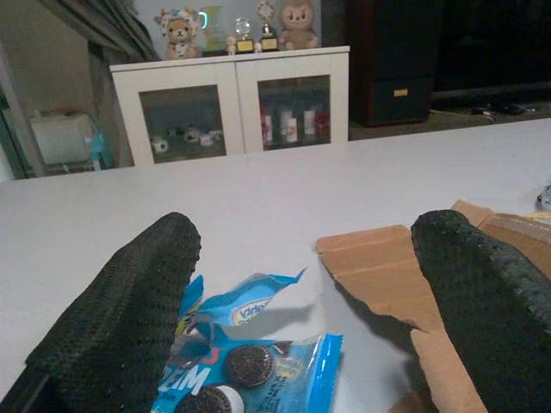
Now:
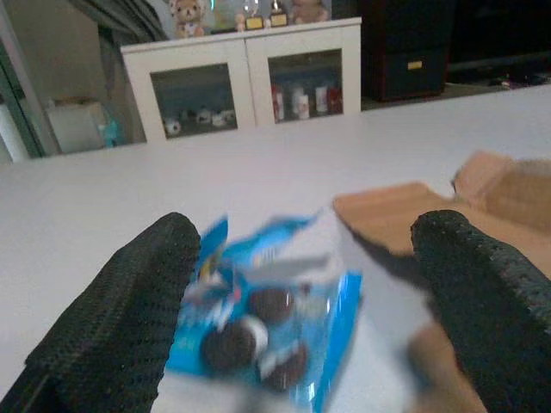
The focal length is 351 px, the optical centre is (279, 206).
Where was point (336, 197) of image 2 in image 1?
[319, 240]
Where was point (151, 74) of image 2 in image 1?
[140, 93]
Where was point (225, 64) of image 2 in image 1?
[215, 86]
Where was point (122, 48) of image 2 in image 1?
[112, 67]
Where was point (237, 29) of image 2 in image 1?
[228, 51]
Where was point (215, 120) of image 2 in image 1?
[203, 139]
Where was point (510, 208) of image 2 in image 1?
hidden
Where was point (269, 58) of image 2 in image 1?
[259, 82]
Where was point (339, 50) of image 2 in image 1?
[328, 76]
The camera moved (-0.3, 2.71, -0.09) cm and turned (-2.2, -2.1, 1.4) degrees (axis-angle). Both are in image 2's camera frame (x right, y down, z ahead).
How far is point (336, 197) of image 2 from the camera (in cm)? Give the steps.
In image 1: (319, 240)
Lens distortion: small
Corrected for the turn = (319, 240) rotated by (2.2, 2.1, -1.4) degrees = (333, 225)
Parallax in y = 225 - 197 = 28 px
Pixels from centre = 225 - 206 = 19 px
Depth = (focal length * move down - pixels from centre * move ahead) / parallax = (351 * 2.71 - 19 * (-0.09)) / 28 = (951.21 - (-1.71)) / 28 = 952.92 / 28 = 34.0 cm
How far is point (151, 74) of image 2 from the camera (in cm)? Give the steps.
In image 1: (140, 93)
Lens distortion: small
Corrected for the turn = (140, 93) rotated by (2.2, 2.1, -1.4) degrees = (150, 83)
Parallax in y = 83 - 74 = 9 px, too small to triangulate
Depth by eye ~ 103.1 cm
